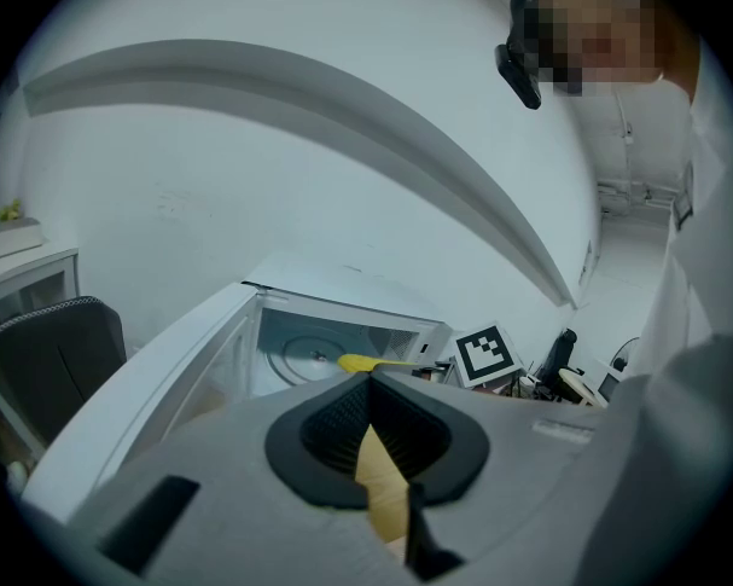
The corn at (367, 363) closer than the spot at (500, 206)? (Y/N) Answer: Y
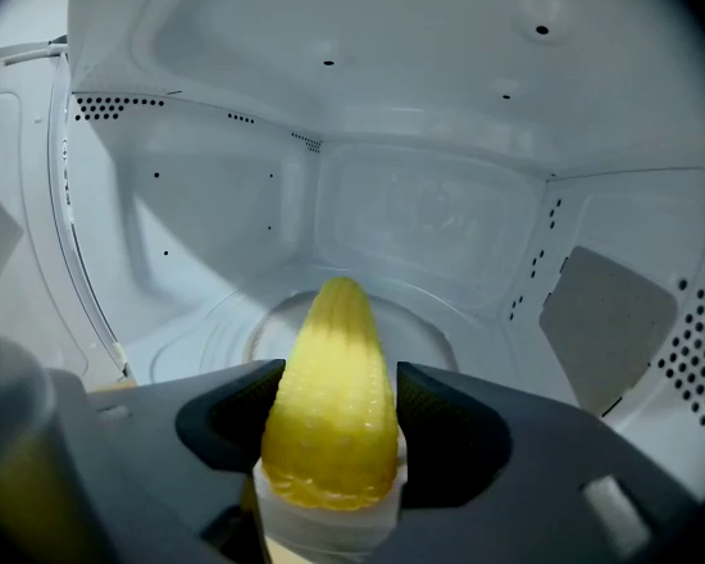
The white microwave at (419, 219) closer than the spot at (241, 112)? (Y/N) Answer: N
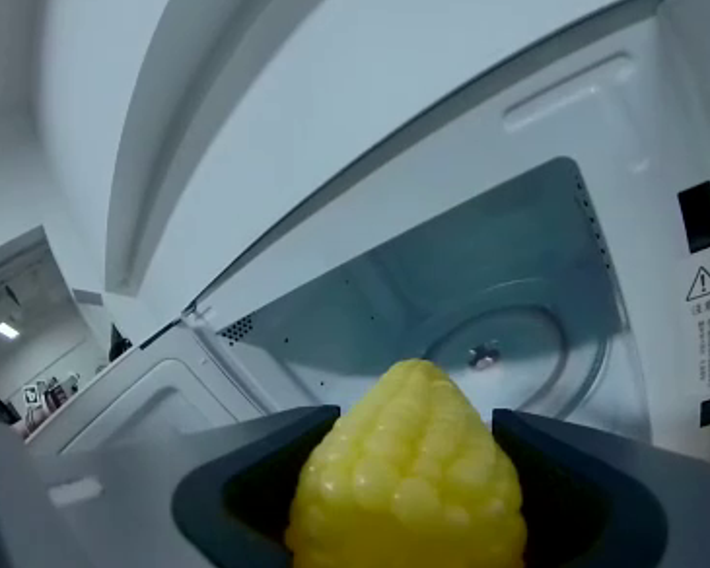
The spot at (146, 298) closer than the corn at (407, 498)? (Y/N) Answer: N
